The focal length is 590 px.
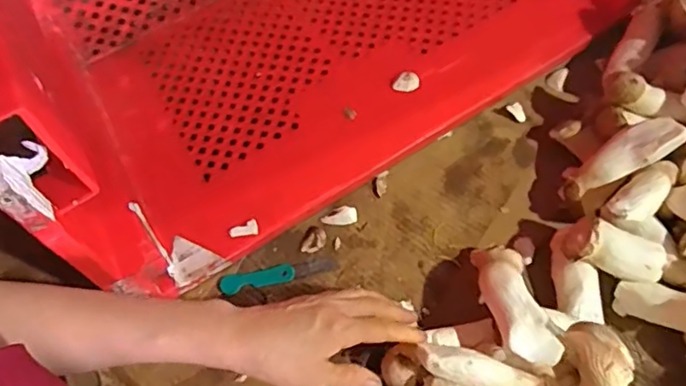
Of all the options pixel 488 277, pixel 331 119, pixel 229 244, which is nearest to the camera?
pixel 488 277

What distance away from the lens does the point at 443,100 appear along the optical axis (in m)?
0.62

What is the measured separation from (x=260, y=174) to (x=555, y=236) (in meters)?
0.29

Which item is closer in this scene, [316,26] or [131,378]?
[131,378]

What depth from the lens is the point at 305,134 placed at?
0.62 meters

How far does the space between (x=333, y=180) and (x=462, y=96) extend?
0.538 ft

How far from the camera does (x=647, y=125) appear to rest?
1.728ft

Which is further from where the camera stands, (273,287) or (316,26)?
(316,26)

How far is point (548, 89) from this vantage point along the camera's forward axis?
649mm

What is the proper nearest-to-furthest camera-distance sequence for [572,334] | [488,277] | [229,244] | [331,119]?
[572,334] < [488,277] < [229,244] < [331,119]

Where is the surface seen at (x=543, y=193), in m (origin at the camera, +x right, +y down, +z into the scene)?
(0.203, 0.000, 0.593)

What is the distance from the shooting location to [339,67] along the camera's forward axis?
2.139ft

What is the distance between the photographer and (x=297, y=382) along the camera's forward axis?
1.437ft

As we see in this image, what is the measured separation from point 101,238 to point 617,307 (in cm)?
45.7

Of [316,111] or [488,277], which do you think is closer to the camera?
[488,277]

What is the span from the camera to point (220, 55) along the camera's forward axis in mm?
669

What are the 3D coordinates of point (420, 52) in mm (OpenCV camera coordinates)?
(86, -156, 651)

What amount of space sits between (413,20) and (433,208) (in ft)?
0.76

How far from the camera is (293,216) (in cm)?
57.0

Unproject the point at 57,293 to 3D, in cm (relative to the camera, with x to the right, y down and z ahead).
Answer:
(-19.6, 6.9, 40.2)

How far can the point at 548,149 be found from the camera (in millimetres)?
614

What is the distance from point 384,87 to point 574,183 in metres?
0.22

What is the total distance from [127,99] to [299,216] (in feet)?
0.80
